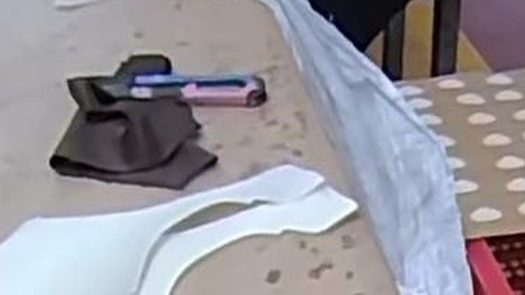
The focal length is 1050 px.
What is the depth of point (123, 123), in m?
0.514
